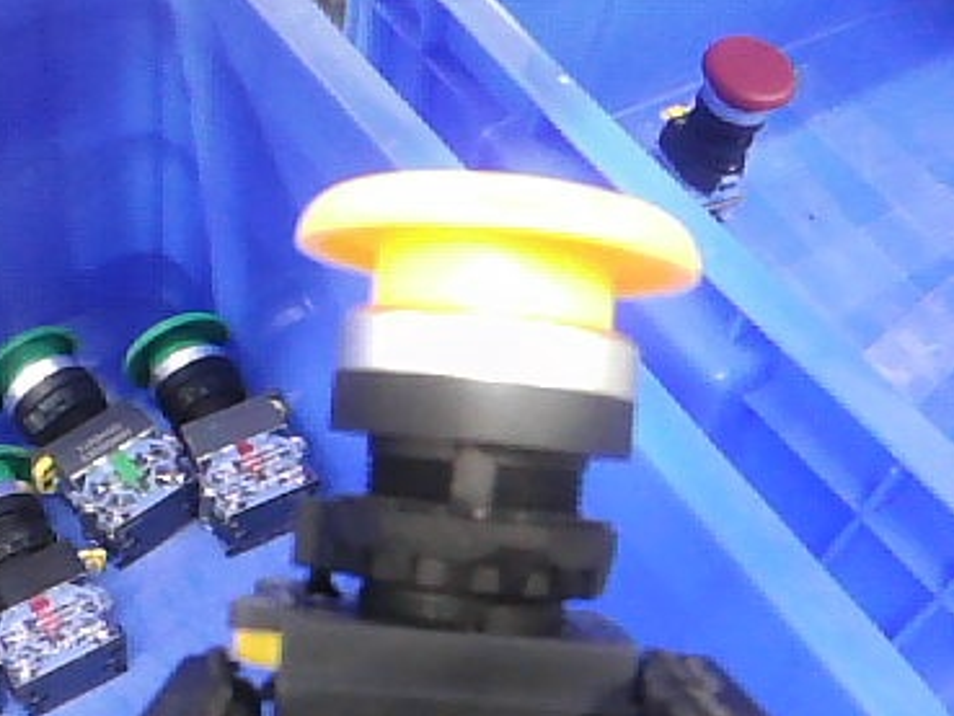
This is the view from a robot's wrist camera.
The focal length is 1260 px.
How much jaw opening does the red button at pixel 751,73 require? 1.3 inches
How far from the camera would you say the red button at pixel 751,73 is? 17.9 inches
